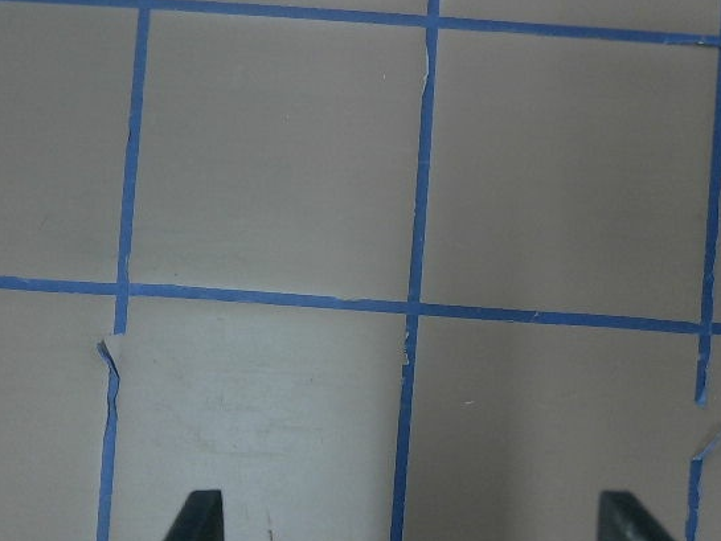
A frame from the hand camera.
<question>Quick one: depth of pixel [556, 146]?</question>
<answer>Roughly 51.1 cm from the viewpoint.</answer>
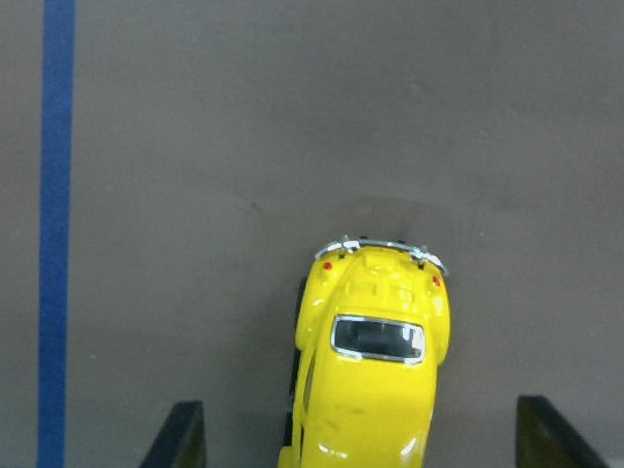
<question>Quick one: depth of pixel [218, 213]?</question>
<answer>Roughly 17.8 cm from the viewpoint.</answer>
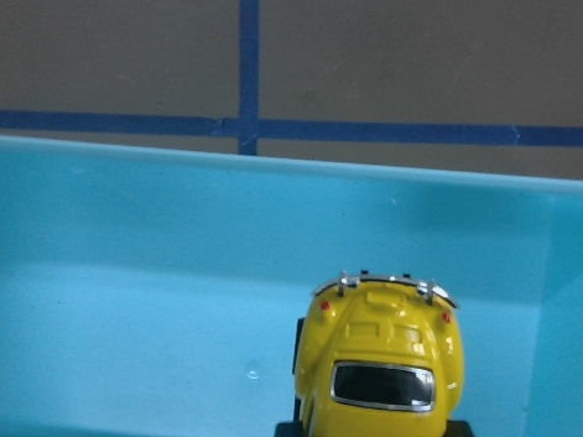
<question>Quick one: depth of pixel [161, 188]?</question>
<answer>Roughly 30.6 cm from the viewpoint.</answer>
